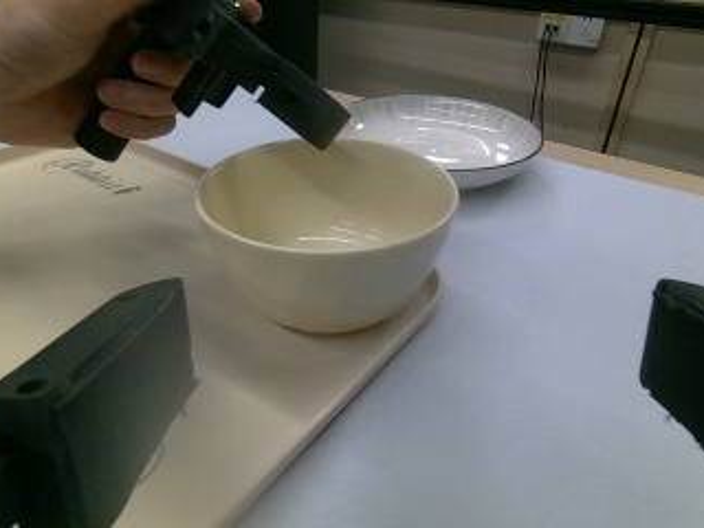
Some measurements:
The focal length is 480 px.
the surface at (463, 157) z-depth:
16.0 inches
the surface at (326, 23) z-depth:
68.1 inches
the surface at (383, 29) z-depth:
63.3 inches
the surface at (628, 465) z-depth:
7.0 inches
